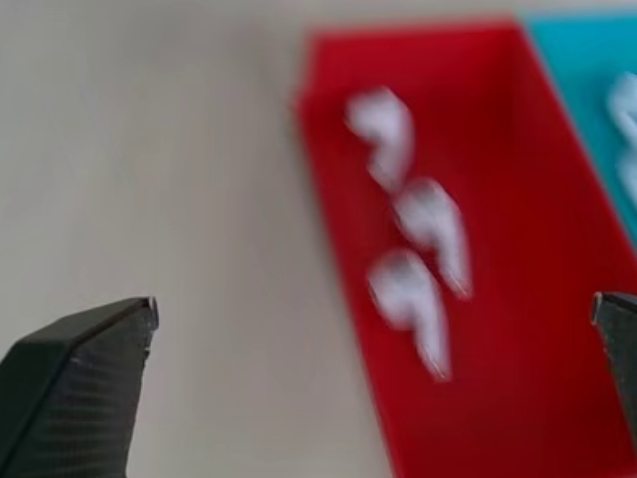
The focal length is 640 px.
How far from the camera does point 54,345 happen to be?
74 mm

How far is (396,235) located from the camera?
0.24 m

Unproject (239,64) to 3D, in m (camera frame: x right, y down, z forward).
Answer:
(-0.033, -0.072, 0.269)

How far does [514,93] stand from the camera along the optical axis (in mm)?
265

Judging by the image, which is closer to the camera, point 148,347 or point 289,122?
point 148,347

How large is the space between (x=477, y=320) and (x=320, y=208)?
0.231 feet

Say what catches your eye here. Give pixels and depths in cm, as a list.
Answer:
- earbuds (402,289): 22.0 cm

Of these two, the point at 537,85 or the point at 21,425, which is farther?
the point at 537,85

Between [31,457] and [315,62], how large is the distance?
0.21 m

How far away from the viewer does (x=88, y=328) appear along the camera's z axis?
81mm

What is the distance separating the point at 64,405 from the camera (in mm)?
70

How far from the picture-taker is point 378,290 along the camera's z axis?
0.734 ft

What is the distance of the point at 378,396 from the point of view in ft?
0.67

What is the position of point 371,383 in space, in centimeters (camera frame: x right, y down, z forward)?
(1.8, 4.7, 20.8)

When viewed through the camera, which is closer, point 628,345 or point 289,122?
point 628,345

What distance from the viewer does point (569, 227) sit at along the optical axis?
0.770 ft

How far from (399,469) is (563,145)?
132 mm

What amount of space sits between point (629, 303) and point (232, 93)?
200 mm
